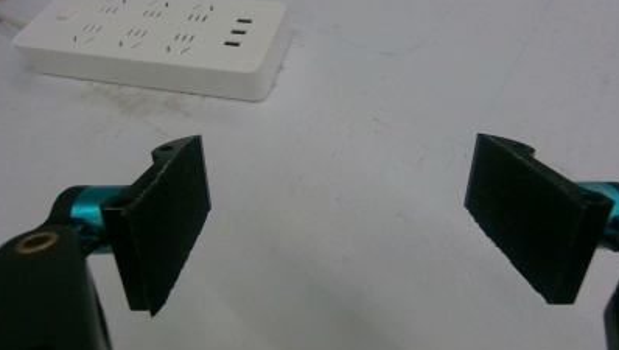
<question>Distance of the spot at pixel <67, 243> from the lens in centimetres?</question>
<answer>6.3</answer>
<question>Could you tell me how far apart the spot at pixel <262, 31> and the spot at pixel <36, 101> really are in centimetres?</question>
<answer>19.6</answer>
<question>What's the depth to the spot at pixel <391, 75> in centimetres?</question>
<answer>26.5</answer>
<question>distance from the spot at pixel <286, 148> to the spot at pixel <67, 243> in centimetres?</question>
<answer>17.7</answer>
